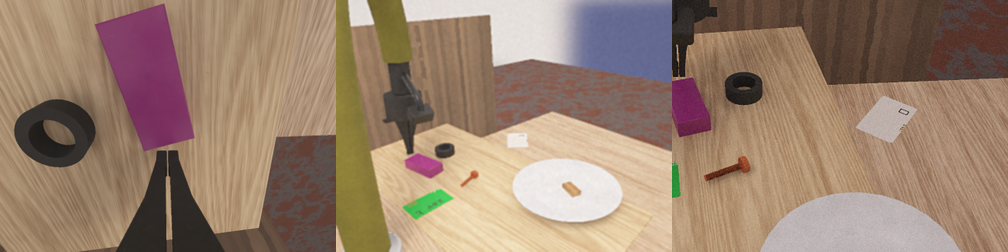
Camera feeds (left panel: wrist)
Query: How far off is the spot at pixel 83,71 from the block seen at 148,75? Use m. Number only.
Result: 0.05
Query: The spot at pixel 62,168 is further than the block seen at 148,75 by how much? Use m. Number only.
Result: 0.05
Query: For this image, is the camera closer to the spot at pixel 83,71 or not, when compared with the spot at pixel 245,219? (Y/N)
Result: Y
